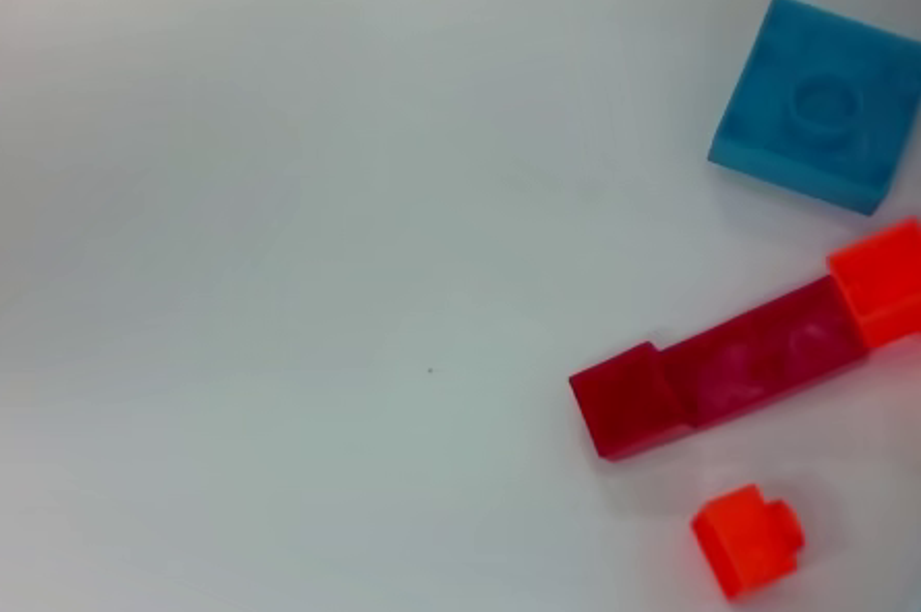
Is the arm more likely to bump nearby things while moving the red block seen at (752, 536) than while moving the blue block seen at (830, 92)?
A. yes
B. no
B
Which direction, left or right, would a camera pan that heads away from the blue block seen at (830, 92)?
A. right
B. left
B
